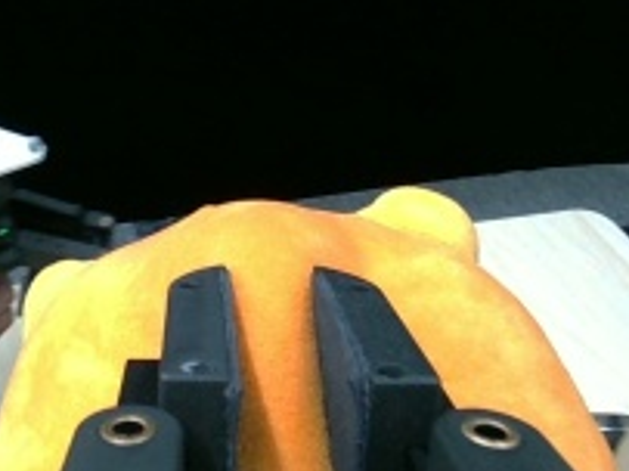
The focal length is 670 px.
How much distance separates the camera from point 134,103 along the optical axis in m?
1.122

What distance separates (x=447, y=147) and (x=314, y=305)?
1.355m

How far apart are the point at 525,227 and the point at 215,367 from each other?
60.4cm

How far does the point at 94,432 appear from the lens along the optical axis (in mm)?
65

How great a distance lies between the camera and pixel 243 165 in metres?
1.264

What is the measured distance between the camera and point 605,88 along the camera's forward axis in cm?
147.7

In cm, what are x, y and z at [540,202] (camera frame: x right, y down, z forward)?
(49.8, -7.0, 162.8)

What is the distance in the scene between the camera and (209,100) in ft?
3.824

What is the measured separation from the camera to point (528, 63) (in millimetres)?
1374

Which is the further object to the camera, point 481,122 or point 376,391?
point 481,122

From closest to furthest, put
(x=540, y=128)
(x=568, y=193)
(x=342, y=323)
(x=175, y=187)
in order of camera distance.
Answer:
(x=342, y=323) < (x=175, y=187) < (x=540, y=128) < (x=568, y=193)

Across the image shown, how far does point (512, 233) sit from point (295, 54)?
2.153 feet

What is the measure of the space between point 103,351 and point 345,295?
0.037m

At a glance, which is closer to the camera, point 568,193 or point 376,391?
point 376,391

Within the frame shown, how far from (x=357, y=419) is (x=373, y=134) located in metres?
1.278

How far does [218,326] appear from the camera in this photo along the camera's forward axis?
84 millimetres

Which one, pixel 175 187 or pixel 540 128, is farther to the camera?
pixel 540 128

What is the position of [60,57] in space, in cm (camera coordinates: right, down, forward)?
(-40.4, -28.5, 103.5)

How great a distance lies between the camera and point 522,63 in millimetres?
1370

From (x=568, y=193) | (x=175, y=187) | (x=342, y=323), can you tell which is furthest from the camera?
(x=568, y=193)

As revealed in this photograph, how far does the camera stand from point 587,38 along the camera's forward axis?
139.6 cm

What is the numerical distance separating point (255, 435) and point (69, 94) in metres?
1.094

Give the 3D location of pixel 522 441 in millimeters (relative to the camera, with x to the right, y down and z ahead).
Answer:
(21, 21, 71)
